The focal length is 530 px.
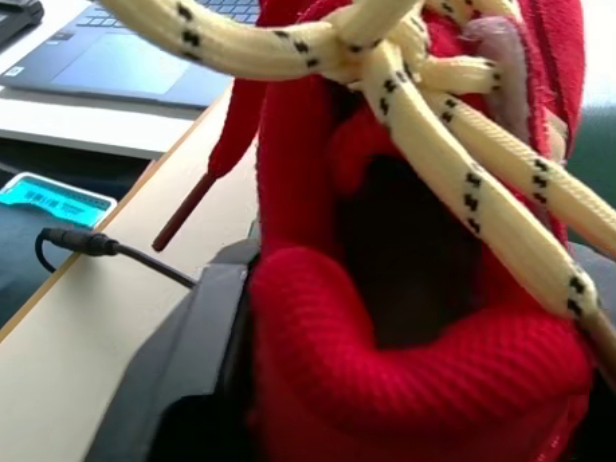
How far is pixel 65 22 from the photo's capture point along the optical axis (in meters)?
0.61

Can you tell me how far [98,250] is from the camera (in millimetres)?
226

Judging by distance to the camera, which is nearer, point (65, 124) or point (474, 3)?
point (474, 3)

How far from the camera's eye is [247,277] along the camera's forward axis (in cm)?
8.0

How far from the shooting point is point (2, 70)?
0.57 m

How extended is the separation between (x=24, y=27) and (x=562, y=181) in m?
0.69

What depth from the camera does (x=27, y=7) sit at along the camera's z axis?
607mm

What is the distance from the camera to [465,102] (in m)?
0.07

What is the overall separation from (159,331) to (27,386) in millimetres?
161

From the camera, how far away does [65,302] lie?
0.23 m

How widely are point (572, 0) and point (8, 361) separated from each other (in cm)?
22.1

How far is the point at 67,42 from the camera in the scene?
568 mm

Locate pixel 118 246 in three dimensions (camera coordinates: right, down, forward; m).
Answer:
(-0.078, 0.006, 0.226)

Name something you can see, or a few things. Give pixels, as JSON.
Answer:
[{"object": "red shoes", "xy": [420, 305]}]

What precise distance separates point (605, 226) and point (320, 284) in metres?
0.03

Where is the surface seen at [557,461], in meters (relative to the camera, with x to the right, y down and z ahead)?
(0.030, 0.028, 0.061)

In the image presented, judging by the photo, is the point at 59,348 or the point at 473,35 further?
the point at 59,348

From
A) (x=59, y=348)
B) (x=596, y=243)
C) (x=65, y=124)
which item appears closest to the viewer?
(x=596, y=243)
